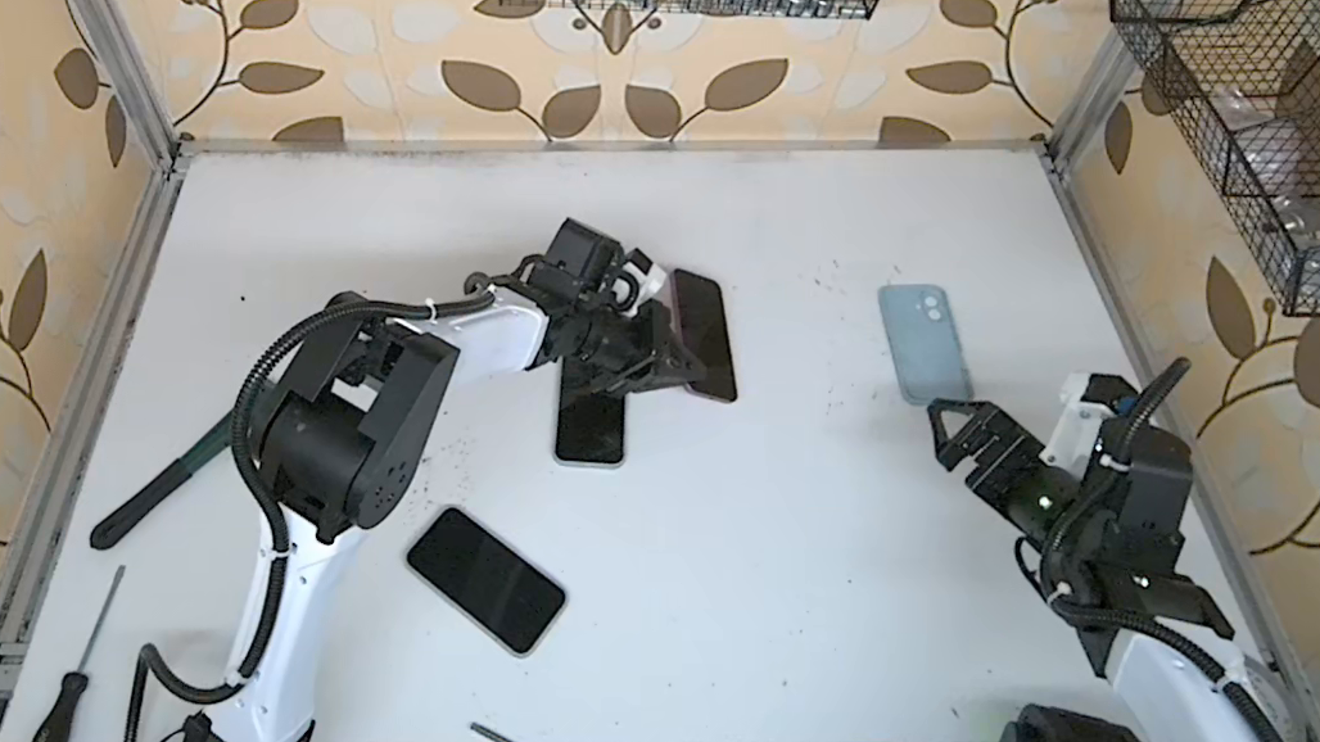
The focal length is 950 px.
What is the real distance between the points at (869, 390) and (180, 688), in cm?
70.2
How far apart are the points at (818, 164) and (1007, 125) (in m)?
0.253
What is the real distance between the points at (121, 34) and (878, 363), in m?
0.951
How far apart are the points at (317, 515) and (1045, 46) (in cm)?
100.8
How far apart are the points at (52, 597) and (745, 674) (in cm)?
63.6
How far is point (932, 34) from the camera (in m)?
1.127
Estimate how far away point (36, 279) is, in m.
0.996
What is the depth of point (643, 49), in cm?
114.3
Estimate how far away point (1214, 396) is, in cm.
98.6
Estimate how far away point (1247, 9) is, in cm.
89.4
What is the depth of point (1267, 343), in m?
0.923
